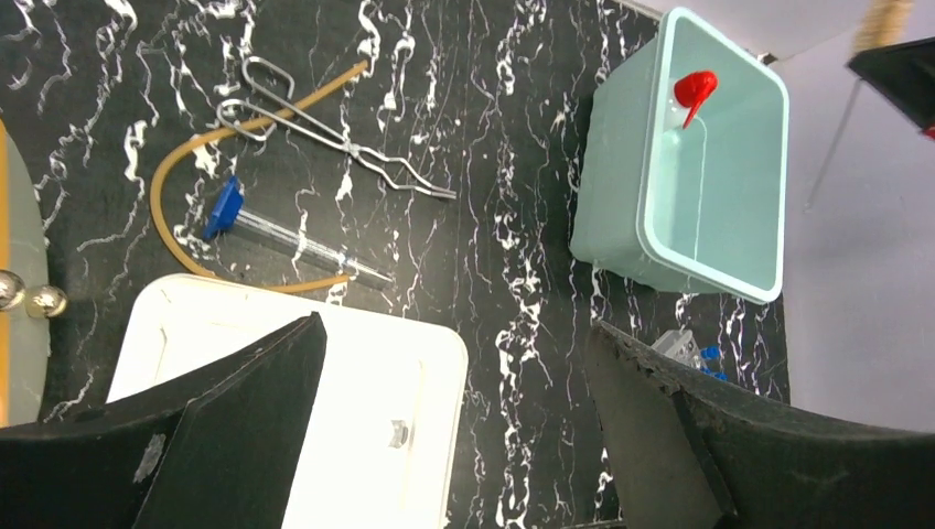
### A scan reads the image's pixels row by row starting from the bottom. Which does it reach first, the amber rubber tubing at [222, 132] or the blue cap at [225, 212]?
the blue cap

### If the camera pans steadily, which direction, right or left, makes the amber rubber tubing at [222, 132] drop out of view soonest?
right

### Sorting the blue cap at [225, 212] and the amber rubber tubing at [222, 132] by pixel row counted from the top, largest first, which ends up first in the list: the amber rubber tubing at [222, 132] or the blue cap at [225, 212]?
the blue cap

